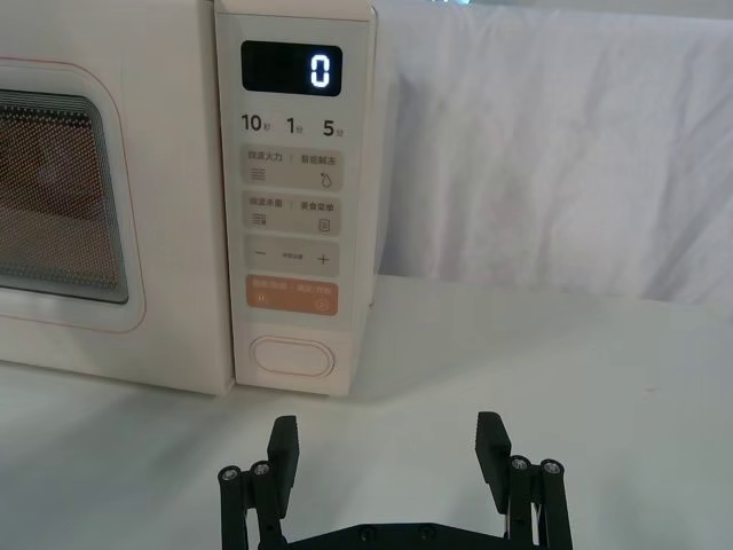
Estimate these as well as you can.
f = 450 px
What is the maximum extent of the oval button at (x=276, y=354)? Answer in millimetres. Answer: around 56 millimeters
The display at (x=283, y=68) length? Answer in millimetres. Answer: around 51 millimeters
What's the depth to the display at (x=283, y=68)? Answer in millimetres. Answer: around 230 millimeters
